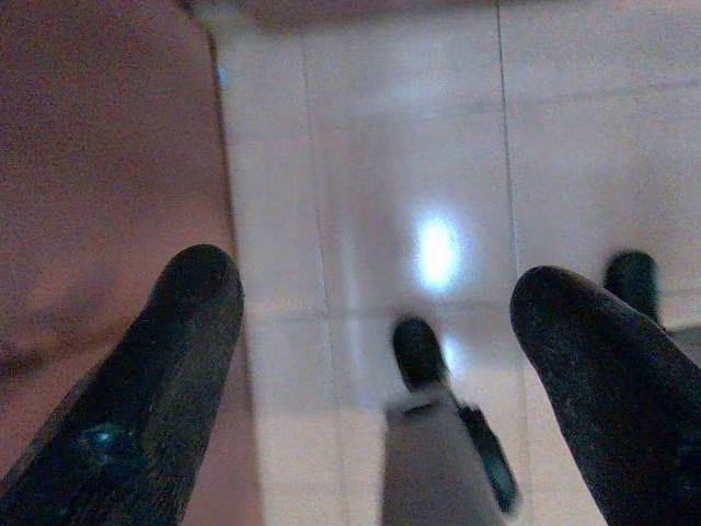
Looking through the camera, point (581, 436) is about 78 millimetres away.
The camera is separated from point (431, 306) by 685 millimetres.
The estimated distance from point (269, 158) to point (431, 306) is 343 millimetres.
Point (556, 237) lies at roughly 650 millimetres from the camera.
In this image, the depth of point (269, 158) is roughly 692 millimetres.
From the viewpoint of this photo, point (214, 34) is 636 millimetres away.
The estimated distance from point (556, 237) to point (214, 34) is 586 millimetres.
